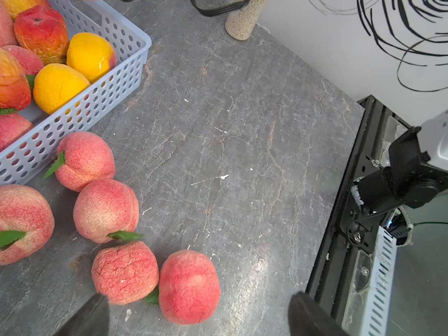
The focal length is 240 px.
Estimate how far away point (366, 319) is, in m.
0.35
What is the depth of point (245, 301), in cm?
31.8
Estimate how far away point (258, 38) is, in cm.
58.4
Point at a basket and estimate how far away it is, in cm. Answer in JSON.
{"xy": [88, 104], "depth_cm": 31.2}
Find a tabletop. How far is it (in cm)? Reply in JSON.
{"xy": [228, 119], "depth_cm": 44.5}
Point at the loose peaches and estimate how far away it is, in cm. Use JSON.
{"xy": [105, 209], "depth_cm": 24.7}
